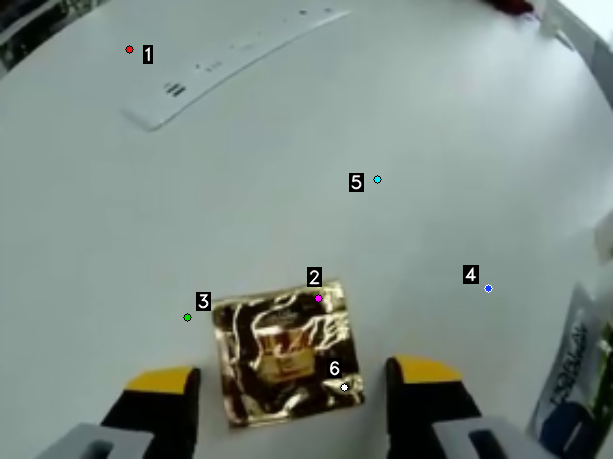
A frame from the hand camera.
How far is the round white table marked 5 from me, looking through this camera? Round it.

7 inches

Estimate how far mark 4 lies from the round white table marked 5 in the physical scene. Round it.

4 inches

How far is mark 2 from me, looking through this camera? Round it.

5 inches

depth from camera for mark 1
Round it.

10 inches

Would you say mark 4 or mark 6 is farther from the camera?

mark 4

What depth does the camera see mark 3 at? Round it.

5 inches

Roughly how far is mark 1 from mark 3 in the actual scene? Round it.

13 inches

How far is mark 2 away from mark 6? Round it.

2 inches

